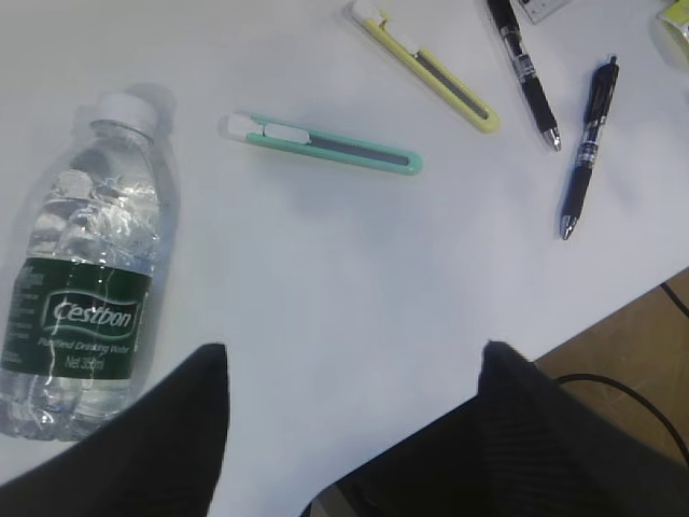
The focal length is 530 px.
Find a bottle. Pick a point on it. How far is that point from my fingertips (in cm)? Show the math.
Where the fingertips would meet: at (355, 380), depth ≈ 12.0 cm
Bottle: at (82, 282), depth ≈ 25.4 cm
Ahead = object depth − fingertip depth = 25.4 − 12.0 = 13.4 cm
Right of the fingertips ≈ -12.8 cm
Down from the fingertips ≈ -1.2 cm
Distance = √(ahead² + right² + down²) = √(13.4² + (-12.8)² + (-1.2)²) = 18.6 cm
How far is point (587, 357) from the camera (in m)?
1.160
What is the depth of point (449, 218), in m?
0.358
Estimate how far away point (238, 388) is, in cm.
31.5
